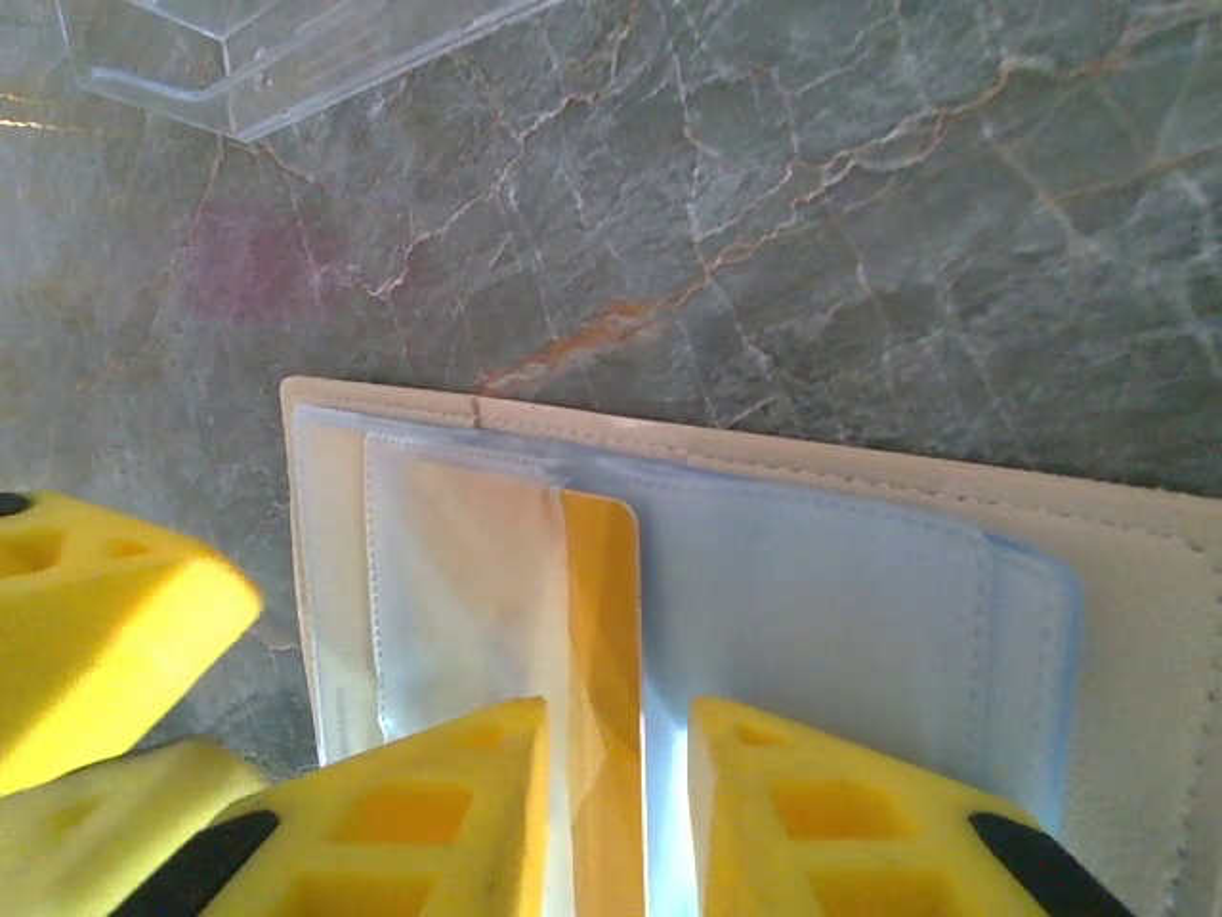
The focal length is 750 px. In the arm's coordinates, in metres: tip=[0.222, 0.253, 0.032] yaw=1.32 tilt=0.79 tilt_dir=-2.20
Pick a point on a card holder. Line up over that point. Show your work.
Card holder: pixel (1144, 631)
Where the gripper would land: (684, 695)
Offset right in the picture ~ 0.050 m
Offset up in the picture ~ 0.023 m
Picture right, in the arm's axes = (cos(yaw), sin(yaw)) = (cos(1.32), sin(1.32)) = (0.248, 0.969)
Picture up, in the arm's axes = (-sin(yaw), cos(yaw)) = (-0.969, 0.248)
Move = offset right * picture right + offset up * picture up = 0.050 * (0.248, 0.969) + 0.023 * (-0.969, 0.248) = (-0.010, 0.054) m
New position = tip + move = (0.222, 0.253) + (-0.010, 0.054) = (0.212, 0.307) m
Distance to move = sqrt((-0.010)**2 + 0.054**2) = 0.055 m
Lined up before moving (within 0.02 m)? 0.055 >= 0.02, so no
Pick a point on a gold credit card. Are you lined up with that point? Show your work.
Gold credit card: pixel (600, 631)
Where the gripper would land: (684, 695)
Offset right in the picture ~ -0.014 m
Offset up in the picture ~ 0.006 m
Picture right, in the arm's axes = (cos(yaw), sin(yaw)) = (cos(1.32), sin(1.32)) = (0.248, 0.969)
Picture up, in the arm's axes = (-sin(yaw), cos(yaw)) = (-0.969, 0.248)
Move = offset right * picture right + offset up * picture up = -0.014 * (0.248, 0.969) + 0.006 * (-0.969, 0.248) = (-0.009, -0.012) m
New position = tip + move = (0.222, 0.253) + (-0.009, -0.012) = (0.213, 0.241) m
Distance to move = sqrt((-0.009)**2 + (-0.012)**2) = 0.015 m
Lined up (within 0.02 m)? 0.015 < 0.02, so yes
